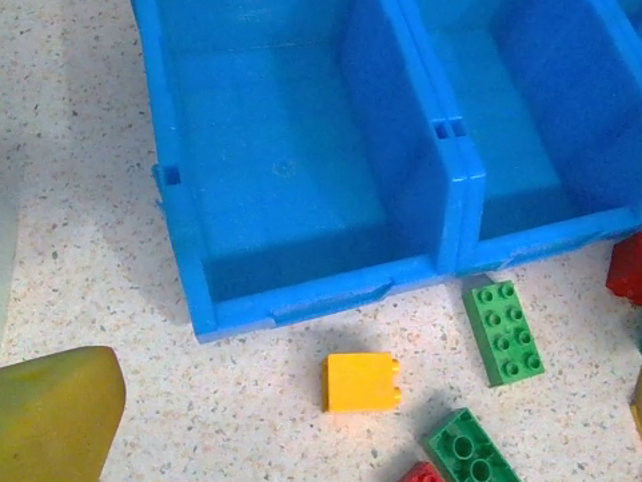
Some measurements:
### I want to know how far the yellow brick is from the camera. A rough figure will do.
30 centimetres

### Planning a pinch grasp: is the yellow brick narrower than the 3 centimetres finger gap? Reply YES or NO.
NO

